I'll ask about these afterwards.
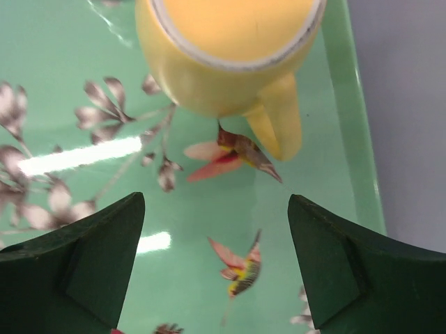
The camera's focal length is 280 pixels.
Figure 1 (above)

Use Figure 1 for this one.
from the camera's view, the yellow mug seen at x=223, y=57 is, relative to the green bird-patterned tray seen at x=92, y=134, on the right.
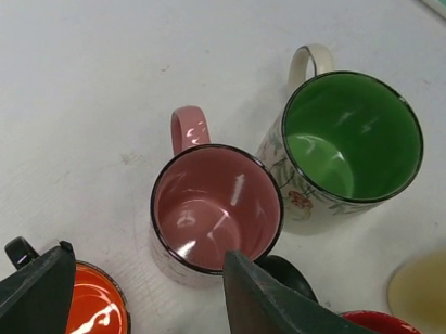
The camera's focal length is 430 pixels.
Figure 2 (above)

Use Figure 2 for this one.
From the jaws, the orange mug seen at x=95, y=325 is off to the left as seen in the photo.
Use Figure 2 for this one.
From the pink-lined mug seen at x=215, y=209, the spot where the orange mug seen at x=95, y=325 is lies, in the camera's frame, 96 millimetres to the left, 85 millimetres down and 69 millimetres back.
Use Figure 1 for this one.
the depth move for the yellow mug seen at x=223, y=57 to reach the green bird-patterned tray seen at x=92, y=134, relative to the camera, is farther
